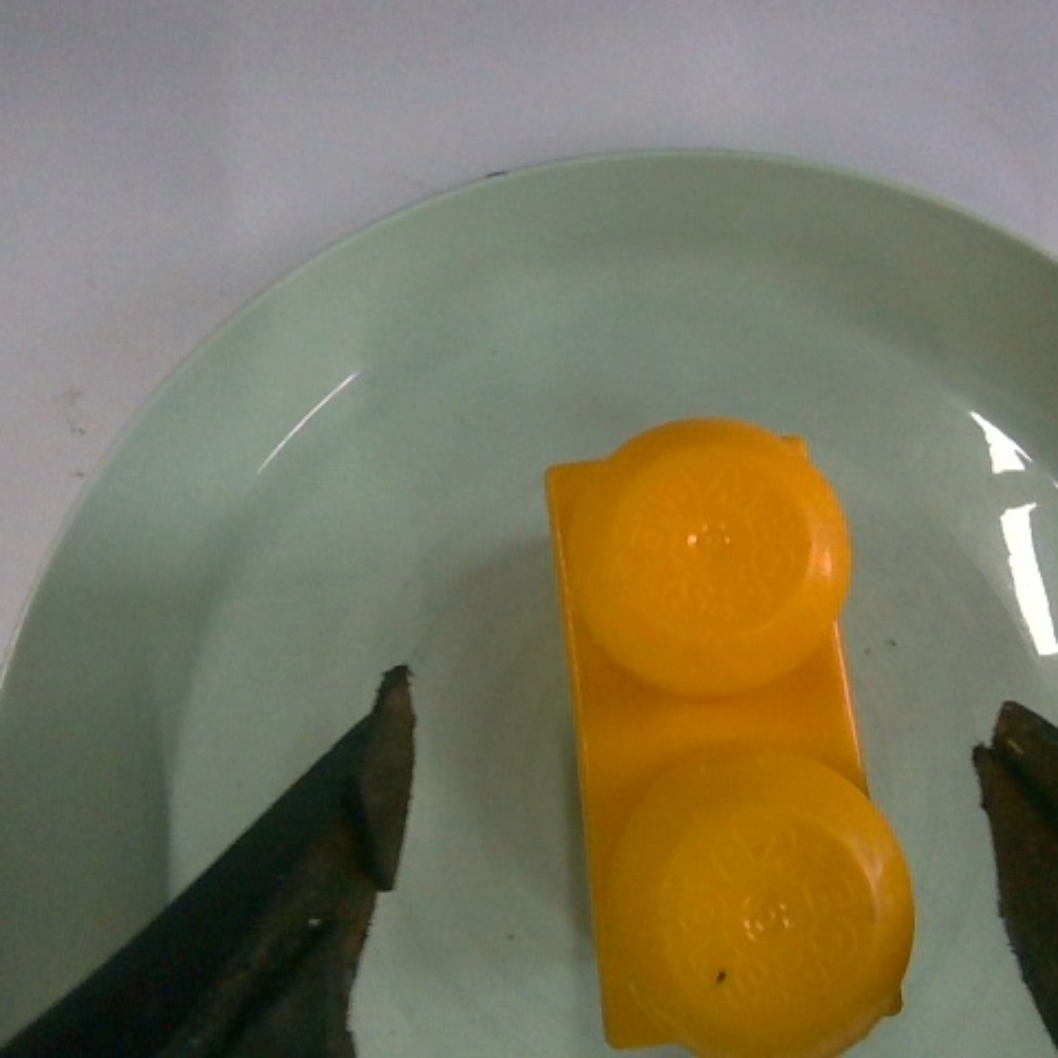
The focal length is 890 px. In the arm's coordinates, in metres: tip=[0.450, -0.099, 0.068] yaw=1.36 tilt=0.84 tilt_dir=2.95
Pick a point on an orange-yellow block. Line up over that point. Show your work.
Orange-yellow block: at (721, 741)
Going straight down, the gripper lands at: (690, 751)
Gap right in the image ≈ 0.002 m
Gap up in the image ≈ -0.001 m
Image right, in the arm's axes = (cos(yaw), sin(yaw)) = (cos(1.36), sin(1.36)) = (0.209, 0.978)
Image up, in the arm's axes = (-sin(yaw), cos(yaw)) = (-0.978, 0.209)
Move = gap right * image right + gap up * image up = 0.002 * (0.209, 0.978) + (-0.001) * (-0.978, 0.209) = (0.001, 0.002) m
New position = tip + move = (0.450, -0.099) + (0.001, 0.002) = (0.451, -0.097) m
Distance to move = sqrt(0.001^2 + 0.002^2) = 0.002 m
Lined up to begin with (within 0.02 m)? 0.002 < 0.02, so yes
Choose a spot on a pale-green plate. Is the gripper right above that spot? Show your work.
Pale-green plate: at (221, 554)
Going straight down, the gripper lands at: (690, 751)
Gap right in the image ≈ -0.067 m
Gap up in the image ≈ 0.032 m
Image right, in the arm's axes = (cos(yaw), sin(yaw)) = (cos(1.36), sin(1.36)) = (0.209, 0.978)
Image up, in the arm's axes = (-sin(yaw), cos(yaw)) = (-0.978, 0.209)
Move = gap right * image right + gap up * image up = -0.067 * (0.209, 0.978) + 0.032 * (-0.978, 0.209) = (-0.045, -0.059) m
New position = tip + move = (0.450, -0.099) + (-0.045, -0.059) = (0.405, -0.158) m
Distance to move = sqrt((-0.045)^2 + (-0.059)^2) = 0.074 m
Lined up (within 0.02 m)? 0.074 >= 0.02, so no
